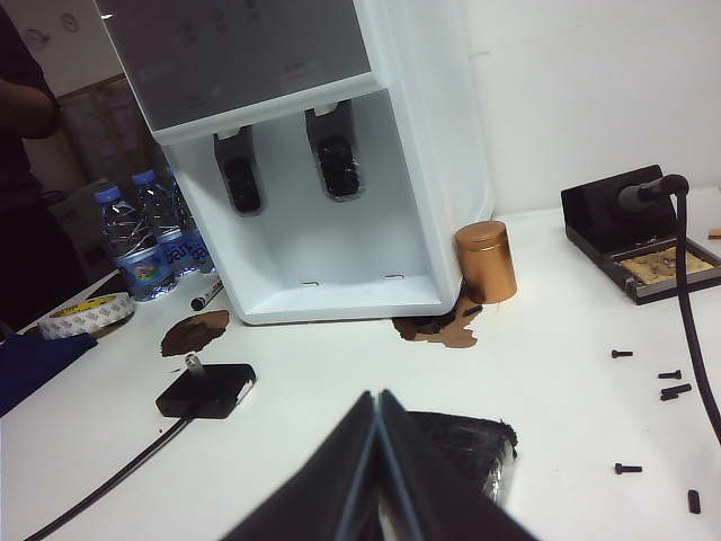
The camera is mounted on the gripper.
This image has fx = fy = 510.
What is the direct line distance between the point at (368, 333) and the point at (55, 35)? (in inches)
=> ~92.1 in
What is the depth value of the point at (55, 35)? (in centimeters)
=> ~212.6 cm
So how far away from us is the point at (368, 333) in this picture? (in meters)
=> ~0.471 m
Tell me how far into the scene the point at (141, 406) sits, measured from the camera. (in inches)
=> ~19.1 in
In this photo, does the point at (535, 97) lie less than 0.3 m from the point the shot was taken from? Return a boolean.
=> false
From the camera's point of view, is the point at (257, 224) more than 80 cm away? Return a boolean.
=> false
